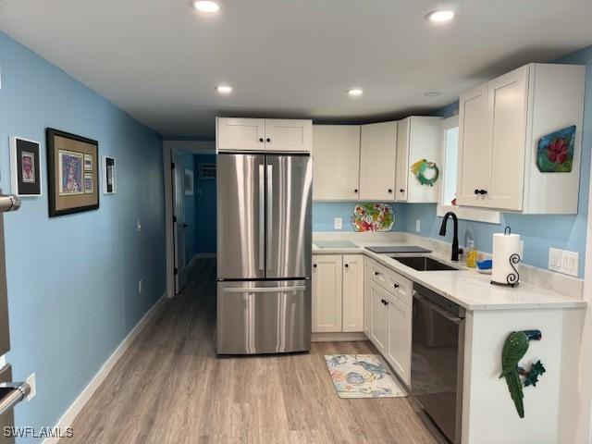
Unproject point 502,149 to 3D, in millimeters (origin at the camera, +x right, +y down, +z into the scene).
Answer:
(1195, -420, 2229)

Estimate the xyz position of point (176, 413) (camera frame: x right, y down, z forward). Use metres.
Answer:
(-0.81, 1.29, 2.61)

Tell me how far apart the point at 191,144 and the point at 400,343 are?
3.67 meters

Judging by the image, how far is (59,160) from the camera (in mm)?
2326

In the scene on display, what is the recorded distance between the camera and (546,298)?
2.04m

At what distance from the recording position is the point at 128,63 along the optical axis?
2242 millimetres

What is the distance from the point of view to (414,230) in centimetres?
401

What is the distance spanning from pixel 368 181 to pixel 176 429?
2719mm

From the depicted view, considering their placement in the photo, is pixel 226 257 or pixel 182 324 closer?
pixel 226 257

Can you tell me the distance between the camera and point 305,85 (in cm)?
270

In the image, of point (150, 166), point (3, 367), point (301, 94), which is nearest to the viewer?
point (3, 367)

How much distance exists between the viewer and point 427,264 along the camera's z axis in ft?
11.1

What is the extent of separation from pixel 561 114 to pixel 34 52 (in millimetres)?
2816

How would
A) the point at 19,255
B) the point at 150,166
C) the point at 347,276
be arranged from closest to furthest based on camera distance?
the point at 19,255, the point at 347,276, the point at 150,166

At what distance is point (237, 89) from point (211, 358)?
231 centimetres

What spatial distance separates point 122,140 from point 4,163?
6.03ft

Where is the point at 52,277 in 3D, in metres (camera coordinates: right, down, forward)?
(-1.42, 0.33, 2.25)

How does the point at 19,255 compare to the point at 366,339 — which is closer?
the point at 19,255

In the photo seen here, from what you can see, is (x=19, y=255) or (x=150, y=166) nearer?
(x=19, y=255)

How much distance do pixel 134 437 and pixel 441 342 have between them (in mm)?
1919

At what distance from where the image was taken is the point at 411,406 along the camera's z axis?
2.69 meters

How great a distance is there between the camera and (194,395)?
2838 mm

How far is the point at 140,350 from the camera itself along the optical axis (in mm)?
3615
